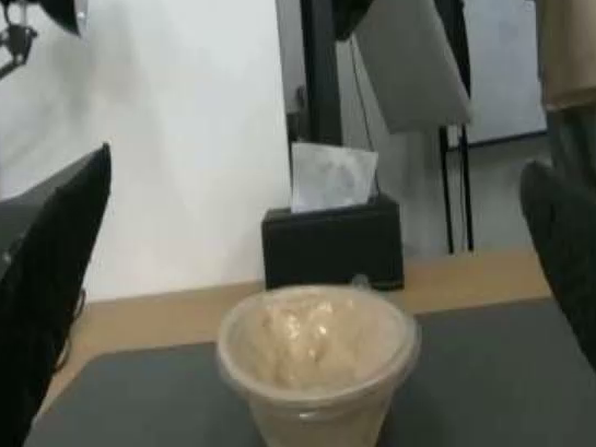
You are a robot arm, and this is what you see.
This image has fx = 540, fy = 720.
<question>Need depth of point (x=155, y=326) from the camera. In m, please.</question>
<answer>Approximately 0.769 meters.</answer>
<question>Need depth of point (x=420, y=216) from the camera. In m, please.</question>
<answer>Approximately 3.109 meters.</answer>
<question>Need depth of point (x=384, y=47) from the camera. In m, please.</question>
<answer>Approximately 2.095 meters.</answer>
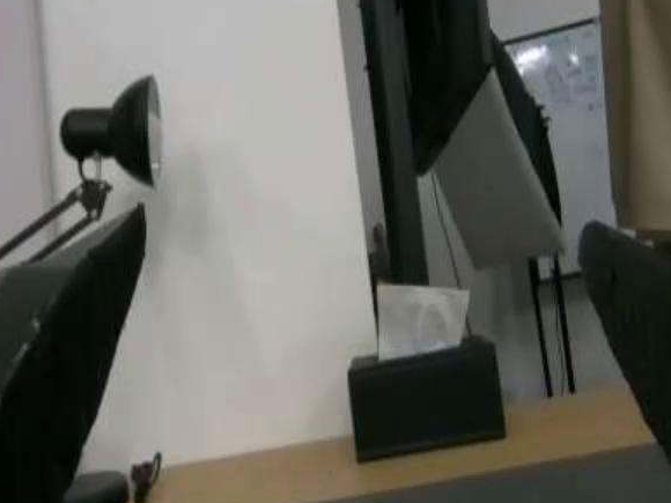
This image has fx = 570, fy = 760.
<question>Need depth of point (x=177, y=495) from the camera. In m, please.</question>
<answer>Approximately 0.774 meters.</answer>
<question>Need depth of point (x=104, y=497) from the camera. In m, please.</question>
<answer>Approximately 0.754 meters.</answer>
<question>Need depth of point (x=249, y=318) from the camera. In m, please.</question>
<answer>Approximately 0.943 meters.</answer>
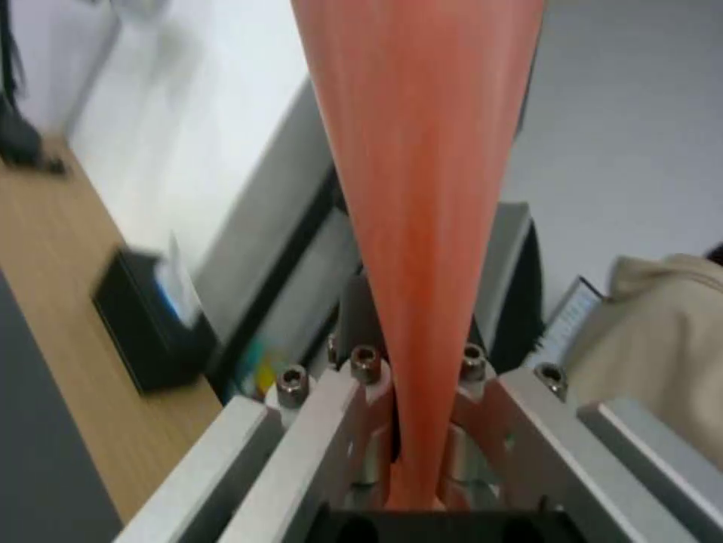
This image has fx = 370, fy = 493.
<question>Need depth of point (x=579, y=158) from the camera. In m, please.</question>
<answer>Approximately 2.426 meters.</answer>
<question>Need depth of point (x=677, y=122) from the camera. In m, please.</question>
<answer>Approximately 2.232 meters.</answer>
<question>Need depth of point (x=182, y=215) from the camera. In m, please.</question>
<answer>Approximately 0.824 meters.</answer>
